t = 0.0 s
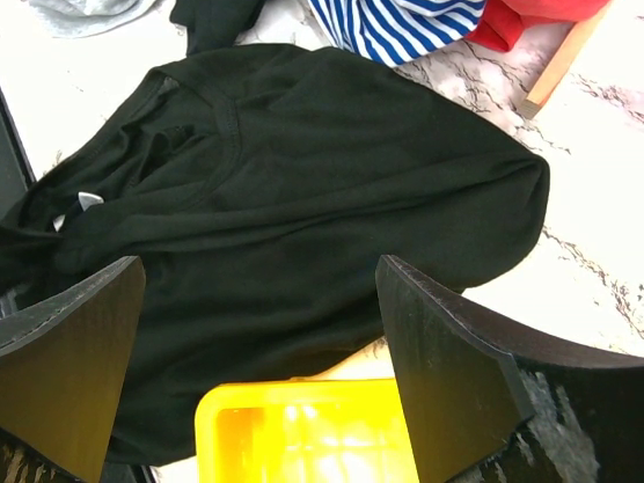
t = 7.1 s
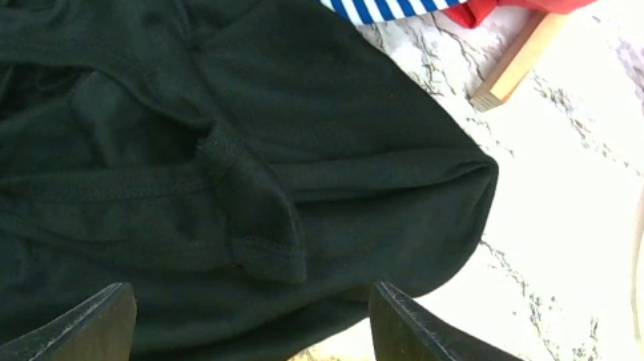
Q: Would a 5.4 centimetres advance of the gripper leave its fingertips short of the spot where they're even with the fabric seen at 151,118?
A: yep
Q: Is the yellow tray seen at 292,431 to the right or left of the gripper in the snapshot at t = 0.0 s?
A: right
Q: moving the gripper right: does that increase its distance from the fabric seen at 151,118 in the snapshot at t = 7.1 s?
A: yep
